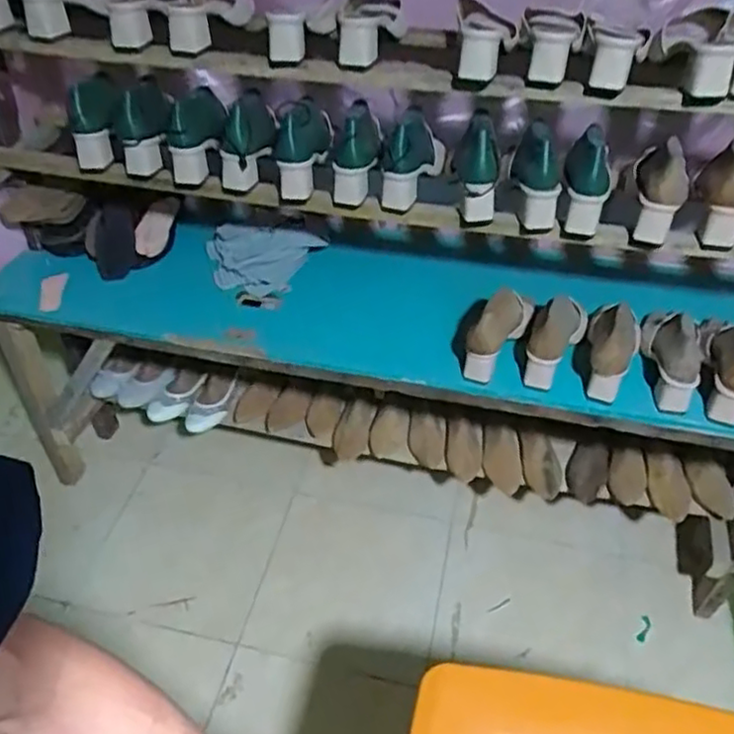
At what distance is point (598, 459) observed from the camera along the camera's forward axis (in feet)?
4.859

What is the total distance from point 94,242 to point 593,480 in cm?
116.1

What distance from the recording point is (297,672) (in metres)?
1.433

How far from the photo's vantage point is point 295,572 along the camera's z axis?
5.244 ft

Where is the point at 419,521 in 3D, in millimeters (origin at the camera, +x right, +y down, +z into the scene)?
(132, 385, 1669)

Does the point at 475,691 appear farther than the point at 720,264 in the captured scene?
No

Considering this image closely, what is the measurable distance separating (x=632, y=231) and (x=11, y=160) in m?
1.078

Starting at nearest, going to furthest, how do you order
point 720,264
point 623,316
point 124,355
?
1. point 623,316
2. point 720,264
3. point 124,355

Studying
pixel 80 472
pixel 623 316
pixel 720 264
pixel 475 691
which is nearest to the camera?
pixel 475 691

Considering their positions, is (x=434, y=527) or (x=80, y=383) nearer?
(x=80, y=383)

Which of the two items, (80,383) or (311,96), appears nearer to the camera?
(311,96)

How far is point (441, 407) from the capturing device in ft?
5.054

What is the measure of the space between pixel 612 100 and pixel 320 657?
120.4cm

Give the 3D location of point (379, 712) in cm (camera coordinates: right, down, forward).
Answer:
(2.6, 72.1, 139.7)

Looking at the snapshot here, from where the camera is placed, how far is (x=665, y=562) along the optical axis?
1.615 metres

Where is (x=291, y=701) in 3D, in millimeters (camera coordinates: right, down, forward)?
(-159, 704, 1410)

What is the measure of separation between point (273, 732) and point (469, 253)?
1098mm

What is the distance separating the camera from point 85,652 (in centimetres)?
37.9

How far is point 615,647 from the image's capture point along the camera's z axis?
1461 millimetres

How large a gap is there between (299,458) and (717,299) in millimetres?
1111

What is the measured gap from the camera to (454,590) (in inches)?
60.43

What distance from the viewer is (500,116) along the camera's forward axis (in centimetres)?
126.4

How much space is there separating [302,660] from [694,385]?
97.0 cm
